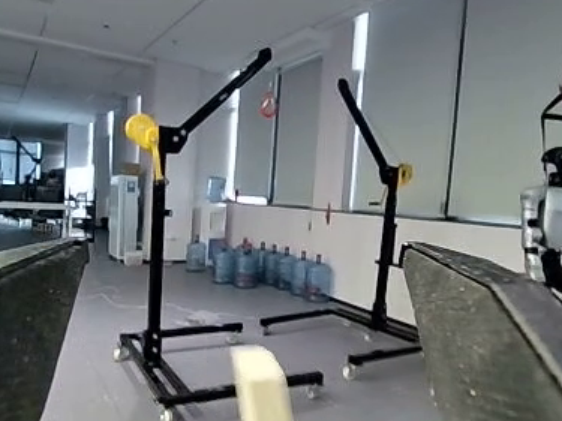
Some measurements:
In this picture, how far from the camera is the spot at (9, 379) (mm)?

66

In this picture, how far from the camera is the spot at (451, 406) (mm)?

78

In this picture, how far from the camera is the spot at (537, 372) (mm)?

58

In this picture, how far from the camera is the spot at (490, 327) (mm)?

68

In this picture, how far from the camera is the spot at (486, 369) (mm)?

69

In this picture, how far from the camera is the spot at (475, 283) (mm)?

73

